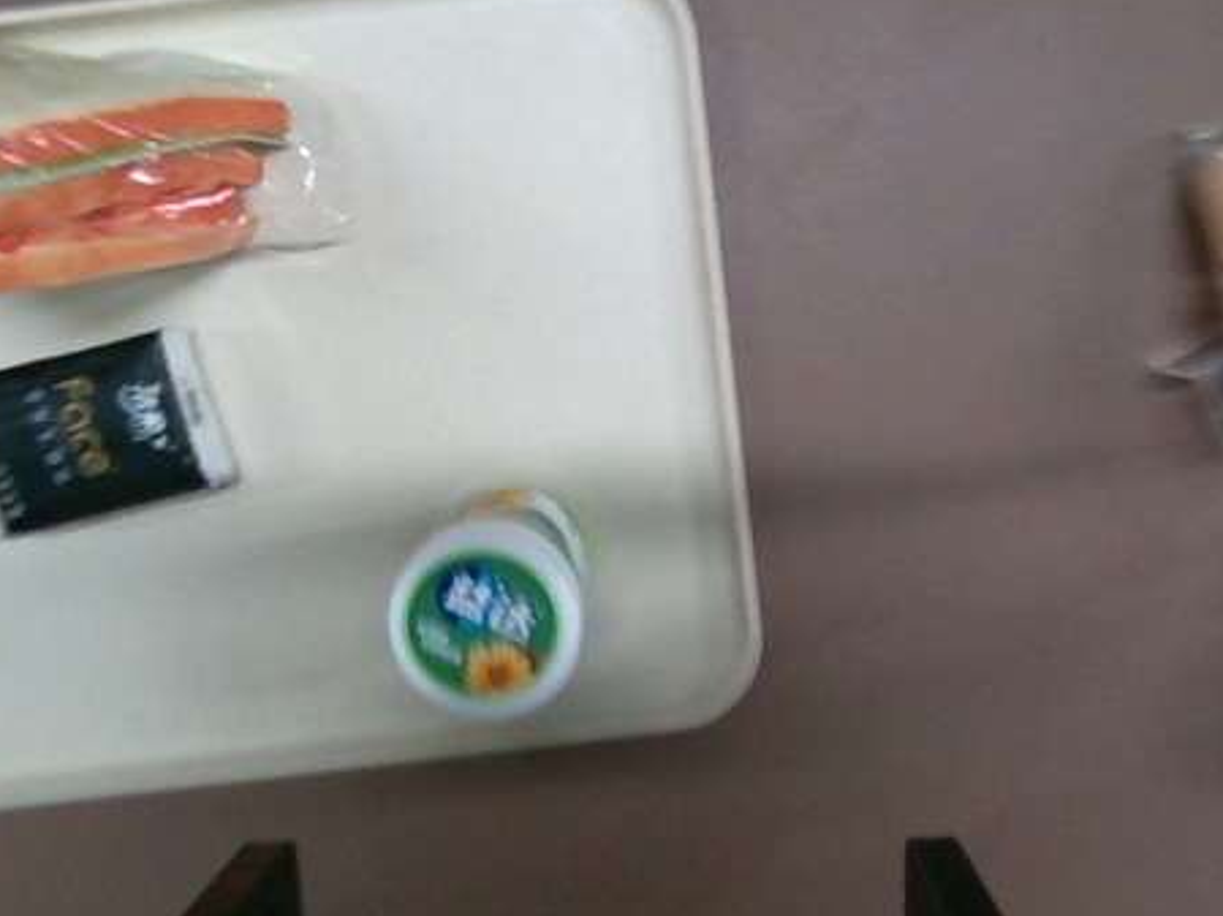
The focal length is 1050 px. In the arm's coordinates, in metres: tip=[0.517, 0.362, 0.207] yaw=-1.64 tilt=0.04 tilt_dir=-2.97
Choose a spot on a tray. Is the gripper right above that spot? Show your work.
Tray: at (585, 164)
Where the gripper would land: (647, 536)
Offset right in the image ≈ -0.018 m
Offset up in the image ≈ 0.130 m
Image right, in the arm's axes = (cos(yaw), sin(yaw)) = (cos(-1.64), sin(-1.64)) = (-0.069, -0.998)
Image up, in the arm's axes = (-sin(yaw), cos(yaw)) = (0.998, -0.069)
Move = offset right × image right + offset up × image up = -0.018 × (-0.069, -0.998) + 0.130 × (0.998, -0.069) = (0.131, 0.009) m
Goal = tip + move = (0.517, 0.362) + (0.131, 0.009) = (0.648, 0.371) m
Distance to move = √(0.131² + 0.009²) = 0.131 m
Lined up (within 0.02 m)? 0.131 ≥ 0.02, so no
